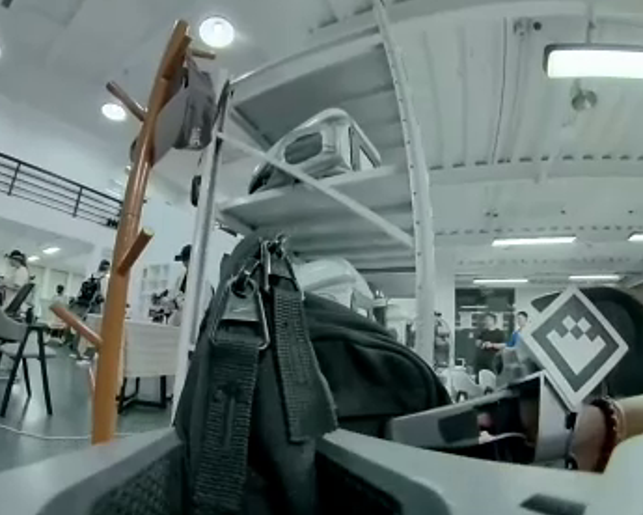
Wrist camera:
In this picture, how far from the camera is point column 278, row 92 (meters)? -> Looks like 0.894m.
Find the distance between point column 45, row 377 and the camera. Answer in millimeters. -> About 1123mm.
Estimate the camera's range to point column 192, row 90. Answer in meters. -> It's about 0.428m away.
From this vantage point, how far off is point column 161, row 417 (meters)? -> I'd estimate 1.710m.
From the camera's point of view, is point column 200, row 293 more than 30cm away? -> Yes.
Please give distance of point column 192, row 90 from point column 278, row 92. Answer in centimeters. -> 53.9cm or so.
